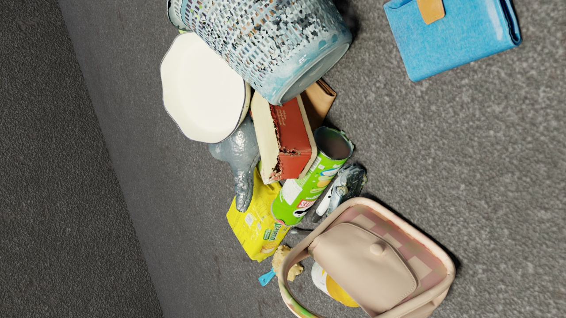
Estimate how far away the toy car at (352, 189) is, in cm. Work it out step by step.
Edges: (354, 163), (327, 215)
Real span across the line of sight ≈ 9.7 cm
Apparent span = √((354 - 327)² + (215 - 163)²) = 59 px
Focal length ≈ 410 px
Distance from the camera = focal length · real span / apparent span = 410 · 9.7 / 59 = 67.4 cm
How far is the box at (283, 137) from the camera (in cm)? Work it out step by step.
Edges: (255, 91), (269, 183)
Real span across the line of sight ≈ 15.4 cm
Apparent span = √((269 - 255)² + (183 - 91)²) = 93 px
Distance from the camera = focal length · real span / apparent span = 410 · 15.4 / 93 = 67.9 cm
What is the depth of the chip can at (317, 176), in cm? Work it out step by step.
Edges: (341, 131), (285, 225)
Real span across the line of sight ≈ 19.7 cm
Apparent span = √((341 - 285)² + (225 - 131)²) = 109 px
Distance from the camera = focal length · real span / apparent span = 410 · 19.7 / 109 = 74.1 cm
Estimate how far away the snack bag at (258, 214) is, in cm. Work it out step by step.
Edges: (281, 185), (241, 244)
Real span across the line of sight ≈ 16.6 cm
Apparent span = √((281 - 241)² + (244 - 185)²) = 71 px
Distance from the camera = focal length · real span / apparent span = 410 · 16.6 / 71 = 95.9 cm
